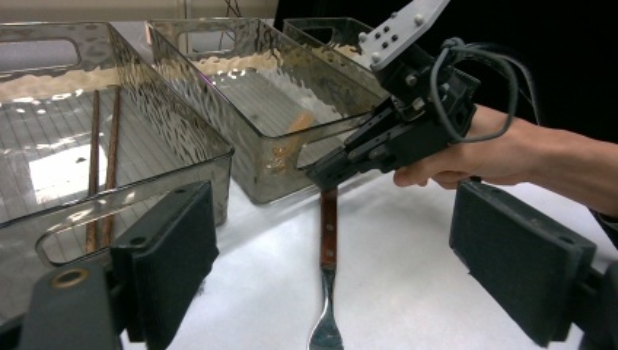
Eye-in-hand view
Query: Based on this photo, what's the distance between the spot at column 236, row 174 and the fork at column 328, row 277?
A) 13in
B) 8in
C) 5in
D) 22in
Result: C
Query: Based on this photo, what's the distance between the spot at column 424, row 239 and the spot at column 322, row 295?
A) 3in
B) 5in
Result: B
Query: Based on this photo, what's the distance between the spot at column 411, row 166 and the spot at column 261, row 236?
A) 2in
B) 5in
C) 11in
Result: B
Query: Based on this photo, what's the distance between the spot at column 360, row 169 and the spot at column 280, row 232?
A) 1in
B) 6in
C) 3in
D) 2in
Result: C
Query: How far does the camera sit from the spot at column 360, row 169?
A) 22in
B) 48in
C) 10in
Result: C
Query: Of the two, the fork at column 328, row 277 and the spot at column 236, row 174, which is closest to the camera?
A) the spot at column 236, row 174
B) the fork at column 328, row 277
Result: B
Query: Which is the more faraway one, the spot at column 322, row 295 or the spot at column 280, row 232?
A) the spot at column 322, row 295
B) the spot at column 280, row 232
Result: B
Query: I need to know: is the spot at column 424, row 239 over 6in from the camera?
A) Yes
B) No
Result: A
